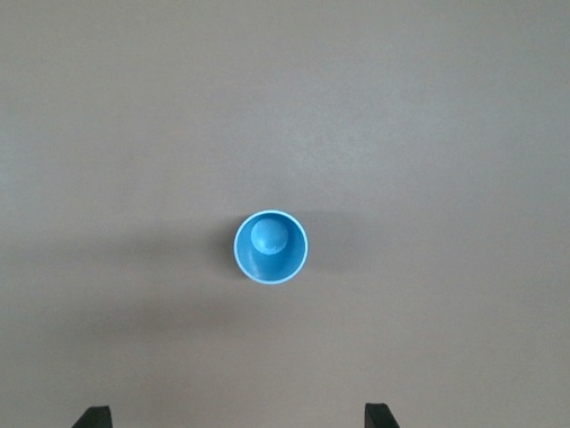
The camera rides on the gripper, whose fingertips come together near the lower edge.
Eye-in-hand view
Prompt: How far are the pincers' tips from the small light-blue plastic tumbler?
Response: ~406mm.

